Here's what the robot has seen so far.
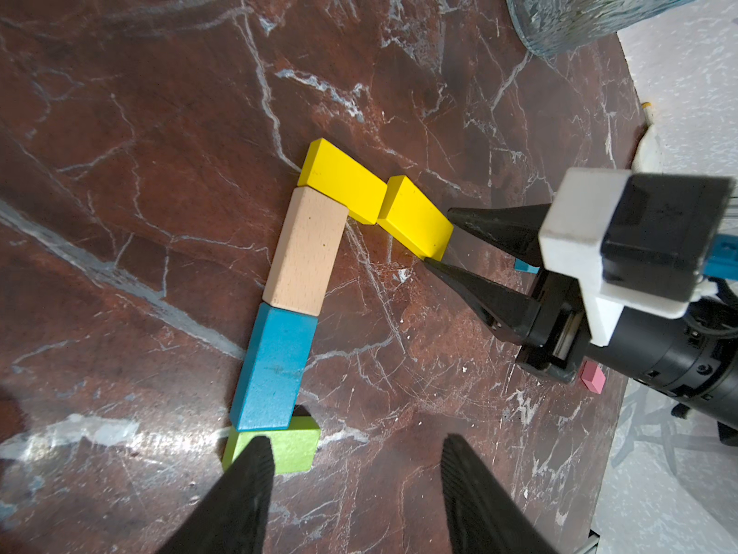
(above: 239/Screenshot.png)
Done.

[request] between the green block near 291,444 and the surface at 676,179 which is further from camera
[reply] the green block near 291,444
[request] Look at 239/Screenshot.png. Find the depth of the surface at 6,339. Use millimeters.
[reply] 108 millimetres
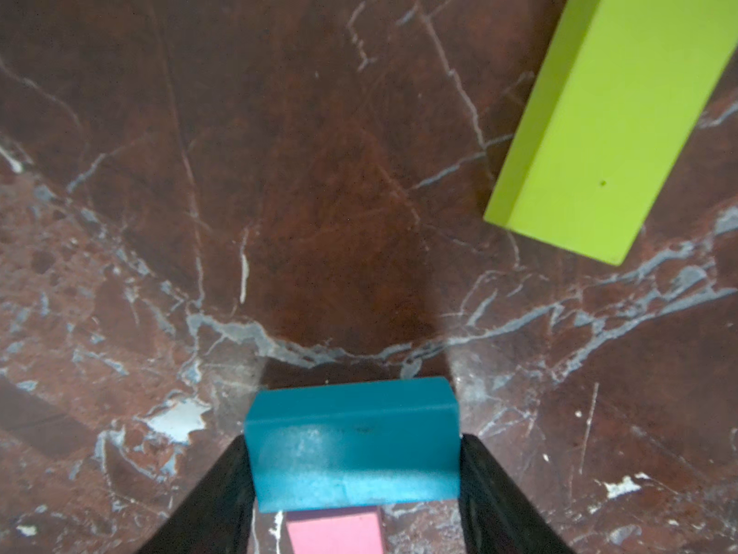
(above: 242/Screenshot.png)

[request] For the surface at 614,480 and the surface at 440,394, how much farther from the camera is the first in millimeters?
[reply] 27 millimetres
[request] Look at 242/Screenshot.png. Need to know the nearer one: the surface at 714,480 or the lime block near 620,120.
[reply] the lime block near 620,120
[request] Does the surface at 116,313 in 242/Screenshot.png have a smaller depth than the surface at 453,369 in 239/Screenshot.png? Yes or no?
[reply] yes
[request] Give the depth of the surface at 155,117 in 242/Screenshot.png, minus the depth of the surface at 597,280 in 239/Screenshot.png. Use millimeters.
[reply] -49 millimetres
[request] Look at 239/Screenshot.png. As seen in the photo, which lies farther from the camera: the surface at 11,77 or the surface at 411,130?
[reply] the surface at 411,130
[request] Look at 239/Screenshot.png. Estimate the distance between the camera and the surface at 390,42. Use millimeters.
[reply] 192 millimetres
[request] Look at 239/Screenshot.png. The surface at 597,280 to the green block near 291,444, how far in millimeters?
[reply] 166 millimetres
